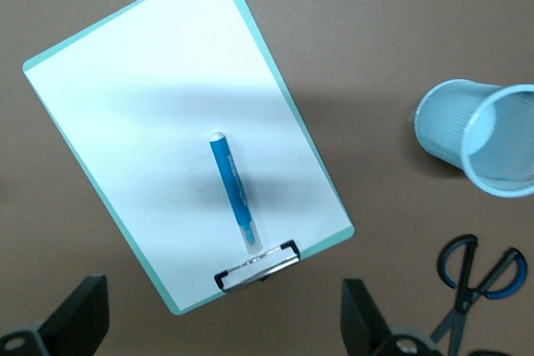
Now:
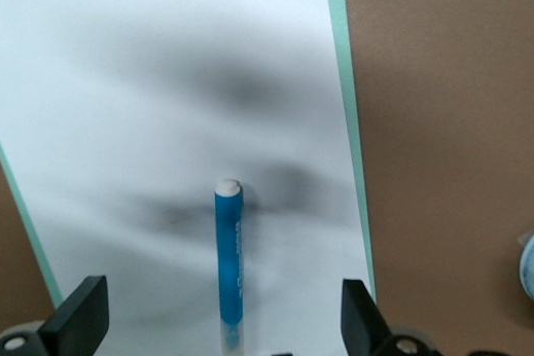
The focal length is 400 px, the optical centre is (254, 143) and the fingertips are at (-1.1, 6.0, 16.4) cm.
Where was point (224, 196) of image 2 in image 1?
[214, 140]
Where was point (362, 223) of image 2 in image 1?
[306, 138]
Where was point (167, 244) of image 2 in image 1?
[191, 185]
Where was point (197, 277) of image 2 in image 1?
[216, 203]
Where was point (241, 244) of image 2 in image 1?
[236, 170]
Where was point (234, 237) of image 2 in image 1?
[229, 165]
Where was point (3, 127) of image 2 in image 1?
[81, 149]
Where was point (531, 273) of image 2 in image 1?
[422, 136]
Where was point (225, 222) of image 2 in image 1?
[221, 158]
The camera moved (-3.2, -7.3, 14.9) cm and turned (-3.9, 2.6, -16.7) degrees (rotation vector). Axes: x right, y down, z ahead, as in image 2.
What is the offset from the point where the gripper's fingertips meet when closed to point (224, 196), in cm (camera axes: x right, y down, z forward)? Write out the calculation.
Same point in image 1: (214, 140)
Lens distortion: small
Corrected for the turn = (214, 140) rotated by (3.9, -2.6, 16.7) degrees = (202, 99)
Disparity in y = 99 - 196 = -97 px
Pixels from centre = 99 - 143 = -44 px
Depth = (focal length * move down - pixels from centre * move ahead) / disparity = (400 * (-7.3) - (-44) * 14.9) / (-97) = (-2920 - (-655.6)) / (-97) = -2264.4 / (-97) = 23.3 cm
Right of the camera = (x - centre x) * depth / focal length = (224 - 254) * 23.3 / 400 = -1.7 cm
Down from the camera = (y - centre y) * depth / focal length = (196 - 143) * 23.3 / 400 = 3.1 cm
Offset = (right, down, depth) - fingertips = (-1.7, 3.1, 23.3) - (-1.1, 6.0, 16.4) = (-0.6, -2.9, 6.9) cm
Would the fingertips close on that exact spot? no
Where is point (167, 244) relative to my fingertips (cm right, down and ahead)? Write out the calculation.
Same point in image 1: (191, 185)
Lens distortion: small
Corrected for the turn = (191, 185) rotated by (3.9, -2.6, 16.7) degrees = (167, 136)
Disparity in y = 136 - 244 = -108 px
Pixels from centre = 136 - 143 = -7 px
Depth = (focal length * move down - pixels from centre * move ahead) / disparity = (400 * (-7.3) - (-7) * 14.9) / (-108) = (-2920 - (-104.3)) / (-108) = -2815.7 / (-108) = 26.1 cm
Right of the camera = (x - centre x) * depth / focal length = (167 - 254) * 26.1 / 400 = -5.7 cm
Down from the camera = (y - centre y) * depth / focal length = (244 - 143) * 26.1 / 400 = 6.6 cm
Offset = (right, down, depth) - fingertips = (-5.7, 6.6, 26.1) - (-1.1, 6.0, 16.4) = (-4.6, 0.6, 9.7) cm
Would the fingertips close on that exact spot? no
